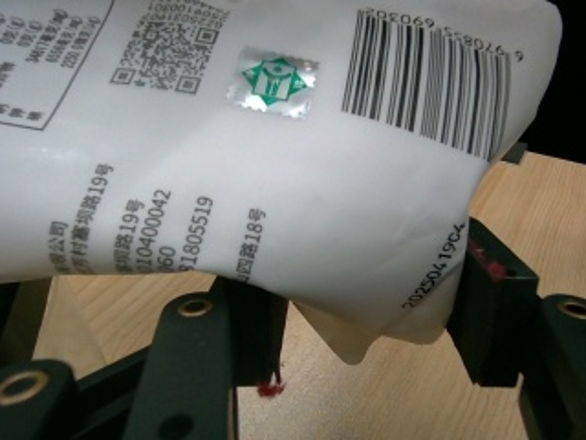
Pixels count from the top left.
Point x=0, y=72 appears at a camera distance of 7 cm.
The z-distance from the camera to point x=28, y=336 is 8 cm.
A string stretched from point x=411, y=187 to point x=156, y=255 would measure 4 cm.
